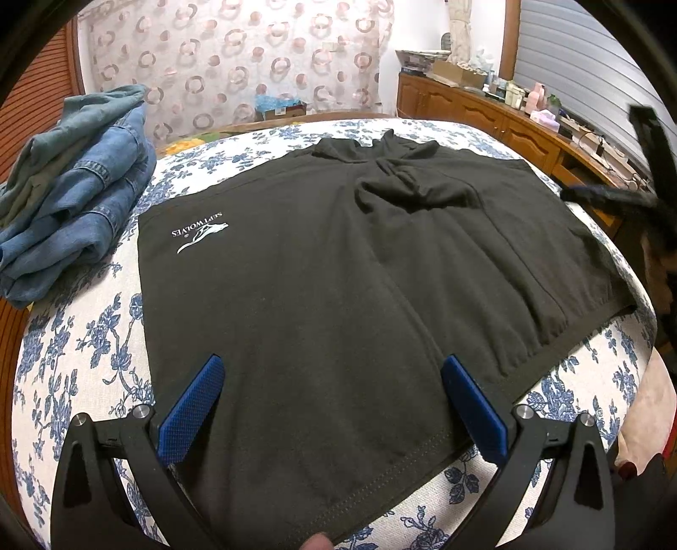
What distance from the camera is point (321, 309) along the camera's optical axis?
129 millimetres

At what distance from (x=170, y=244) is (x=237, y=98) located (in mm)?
1949

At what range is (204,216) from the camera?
7.11 inches

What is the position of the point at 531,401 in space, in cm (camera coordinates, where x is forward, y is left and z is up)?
(9.9, -10.7, -6.2)

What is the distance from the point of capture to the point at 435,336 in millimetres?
120

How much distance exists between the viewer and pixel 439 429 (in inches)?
3.64

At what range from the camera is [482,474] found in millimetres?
80

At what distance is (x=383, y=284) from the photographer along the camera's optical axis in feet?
0.457

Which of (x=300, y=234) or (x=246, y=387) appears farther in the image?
(x=300, y=234)

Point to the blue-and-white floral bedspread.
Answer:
[85,346]

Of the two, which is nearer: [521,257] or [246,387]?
[246,387]

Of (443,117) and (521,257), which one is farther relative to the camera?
(443,117)

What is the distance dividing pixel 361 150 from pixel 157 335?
24.5 centimetres

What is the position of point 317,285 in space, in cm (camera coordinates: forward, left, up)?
(13.8, 0.7, 0.0)

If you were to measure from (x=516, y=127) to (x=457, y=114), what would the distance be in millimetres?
487

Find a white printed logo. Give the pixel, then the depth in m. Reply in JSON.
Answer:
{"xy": [205, 233], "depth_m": 0.168}

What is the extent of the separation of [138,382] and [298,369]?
90 millimetres

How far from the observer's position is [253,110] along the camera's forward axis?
1579 mm

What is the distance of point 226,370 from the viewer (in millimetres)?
110
